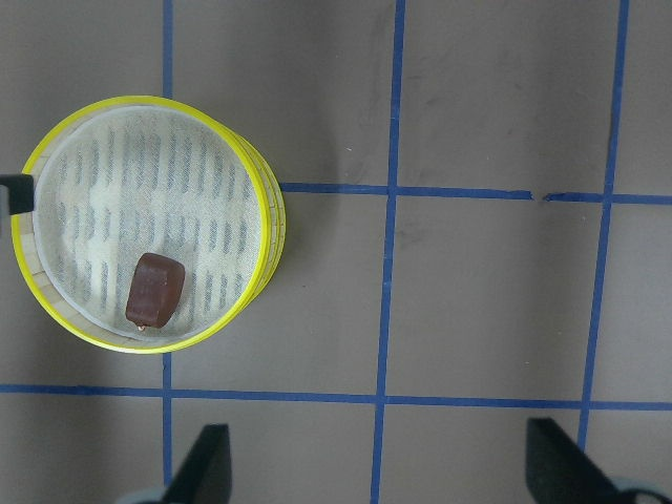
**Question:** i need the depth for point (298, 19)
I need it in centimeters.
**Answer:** 50.6 cm.

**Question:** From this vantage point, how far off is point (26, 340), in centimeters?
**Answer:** 54.7 cm.

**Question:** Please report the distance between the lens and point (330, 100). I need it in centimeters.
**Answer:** 51.6 cm.

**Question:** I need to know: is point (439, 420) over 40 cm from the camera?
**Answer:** Yes.

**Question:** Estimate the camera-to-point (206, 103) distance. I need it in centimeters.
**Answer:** 51.6 cm.

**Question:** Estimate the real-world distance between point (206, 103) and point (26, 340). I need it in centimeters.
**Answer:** 33.7 cm.

